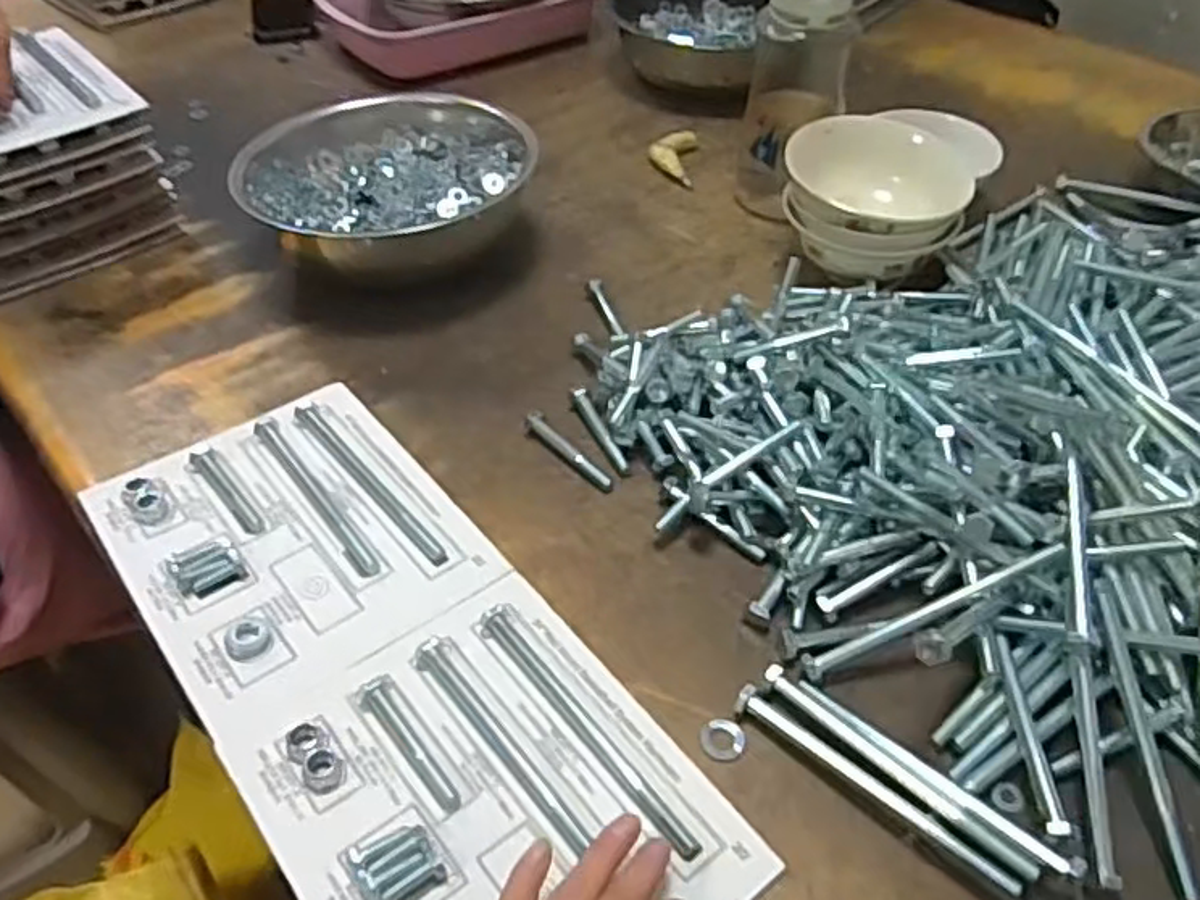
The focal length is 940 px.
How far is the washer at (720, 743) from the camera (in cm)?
49.5
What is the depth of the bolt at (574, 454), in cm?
64.3
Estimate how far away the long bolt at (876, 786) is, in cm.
47.0
